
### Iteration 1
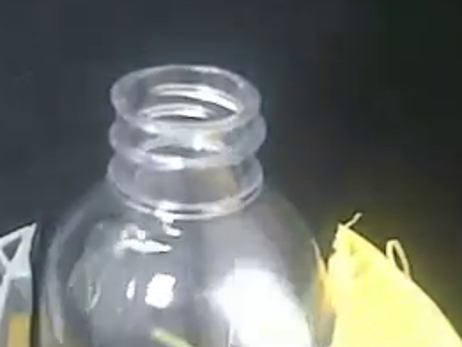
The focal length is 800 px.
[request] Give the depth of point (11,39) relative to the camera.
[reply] about 227 mm

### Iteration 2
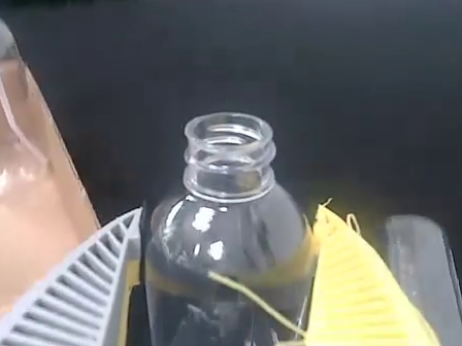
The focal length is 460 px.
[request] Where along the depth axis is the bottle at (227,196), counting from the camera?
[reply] about 117 mm
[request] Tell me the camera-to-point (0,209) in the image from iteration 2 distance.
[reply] about 350 mm

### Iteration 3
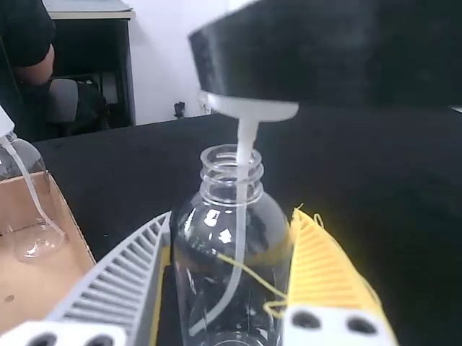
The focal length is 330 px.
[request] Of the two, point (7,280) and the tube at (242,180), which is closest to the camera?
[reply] the tube at (242,180)
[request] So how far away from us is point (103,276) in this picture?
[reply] about 95 mm
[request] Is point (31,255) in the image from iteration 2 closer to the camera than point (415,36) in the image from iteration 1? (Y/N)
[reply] N
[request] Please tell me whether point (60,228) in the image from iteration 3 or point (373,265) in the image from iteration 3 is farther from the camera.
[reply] point (60,228) in the image from iteration 3
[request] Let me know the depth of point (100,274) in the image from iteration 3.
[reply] about 96 mm
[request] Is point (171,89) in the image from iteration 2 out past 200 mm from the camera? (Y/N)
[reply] Y
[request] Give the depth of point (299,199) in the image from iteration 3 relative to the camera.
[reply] about 464 mm
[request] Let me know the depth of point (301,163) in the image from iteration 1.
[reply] about 223 mm
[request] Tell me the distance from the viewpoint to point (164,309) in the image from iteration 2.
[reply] about 125 mm
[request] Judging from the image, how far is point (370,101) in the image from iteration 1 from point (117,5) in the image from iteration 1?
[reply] about 76 mm
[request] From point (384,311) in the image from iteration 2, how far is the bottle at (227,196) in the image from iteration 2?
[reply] about 44 mm
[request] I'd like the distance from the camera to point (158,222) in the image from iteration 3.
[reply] about 126 mm
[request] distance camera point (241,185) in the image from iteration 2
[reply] about 116 mm
